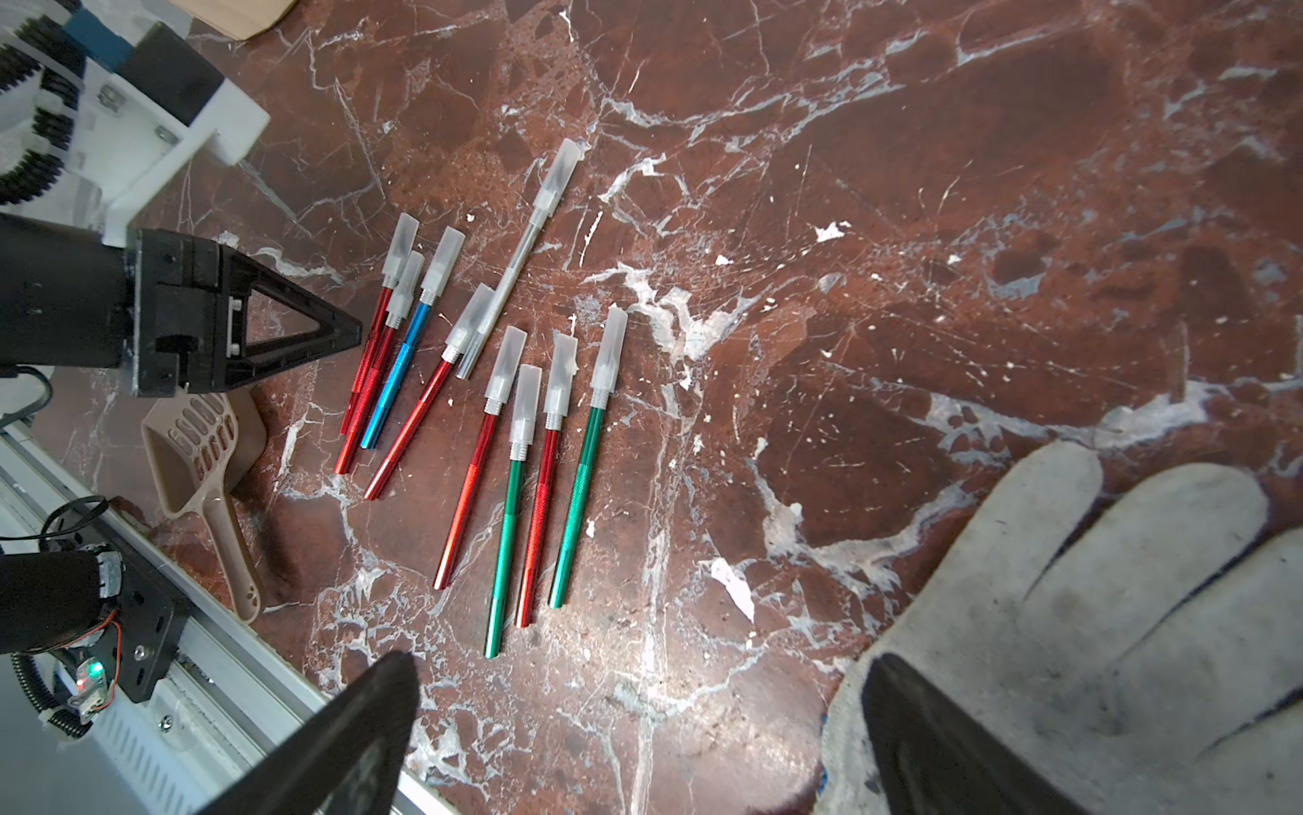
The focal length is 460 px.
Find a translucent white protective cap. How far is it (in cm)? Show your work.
Position in the image: (450, 244)
Edge pixels: (425, 303), (457, 230)
Size in pixels = √((457 - 425)² + (303 - 230)²) = 80 px
Real size ≈ 4.7 cm
Depth = focal length · real size / size in pixels = 460 · 4.7 / 80 = 27.0 cm
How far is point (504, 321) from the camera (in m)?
0.274
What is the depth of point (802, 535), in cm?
19.7
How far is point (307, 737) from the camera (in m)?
0.070
